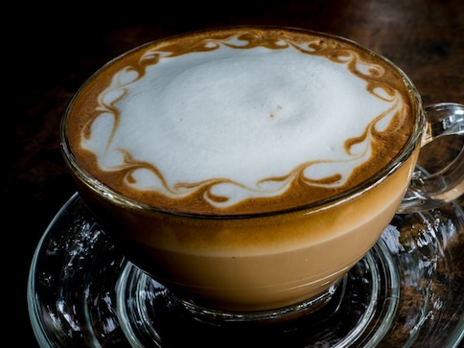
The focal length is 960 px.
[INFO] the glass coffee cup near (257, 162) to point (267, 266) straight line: 2.9 cm
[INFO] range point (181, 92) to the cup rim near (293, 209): 5.9 cm
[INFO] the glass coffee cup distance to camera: 26.4 cm
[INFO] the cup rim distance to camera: 25.3 cm
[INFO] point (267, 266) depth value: 26.8 cm
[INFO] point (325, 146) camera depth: 27.1 cm
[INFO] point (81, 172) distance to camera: 27.1 cm
